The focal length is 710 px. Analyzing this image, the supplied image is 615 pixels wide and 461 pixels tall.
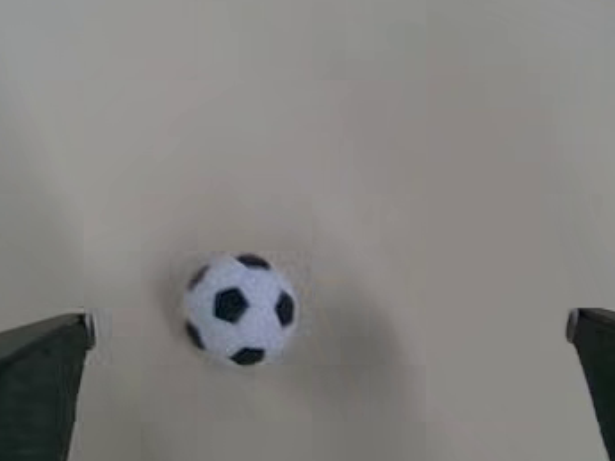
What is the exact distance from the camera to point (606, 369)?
93 millimetres

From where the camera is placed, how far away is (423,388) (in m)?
0.14

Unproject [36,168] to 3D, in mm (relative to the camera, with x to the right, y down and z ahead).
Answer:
(-62, -14, 160)

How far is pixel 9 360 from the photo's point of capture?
74 millimetres

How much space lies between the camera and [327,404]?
137mm

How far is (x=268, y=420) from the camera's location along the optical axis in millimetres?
133

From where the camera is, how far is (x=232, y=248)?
15.5cm

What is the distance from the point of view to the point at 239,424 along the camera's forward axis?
5.19 inches

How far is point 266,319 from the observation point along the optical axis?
5.32 inches

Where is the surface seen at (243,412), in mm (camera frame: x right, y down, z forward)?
(-12, 35, 133)

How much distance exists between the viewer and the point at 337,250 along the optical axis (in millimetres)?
159

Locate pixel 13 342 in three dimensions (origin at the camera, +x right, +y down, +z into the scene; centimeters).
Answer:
(-3.5, 1.3, 8.3)
